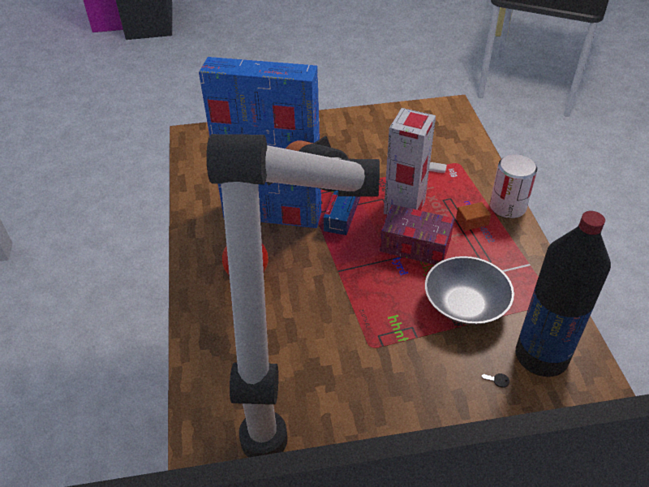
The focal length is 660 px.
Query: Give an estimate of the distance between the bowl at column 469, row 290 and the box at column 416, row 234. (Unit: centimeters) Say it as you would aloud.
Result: Fourteen centimetres.
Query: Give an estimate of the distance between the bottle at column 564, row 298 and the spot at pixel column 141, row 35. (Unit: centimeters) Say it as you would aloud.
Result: Two hundred ninety-nine centimetres.
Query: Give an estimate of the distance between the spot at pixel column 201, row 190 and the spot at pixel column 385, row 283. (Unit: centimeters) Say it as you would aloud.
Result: Forty-six centimetres.
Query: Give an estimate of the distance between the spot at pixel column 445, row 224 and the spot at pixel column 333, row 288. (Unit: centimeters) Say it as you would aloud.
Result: Twenty-four centimetres.
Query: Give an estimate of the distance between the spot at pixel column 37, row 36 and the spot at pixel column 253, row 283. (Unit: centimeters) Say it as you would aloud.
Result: Three hundred twenty centimetres.
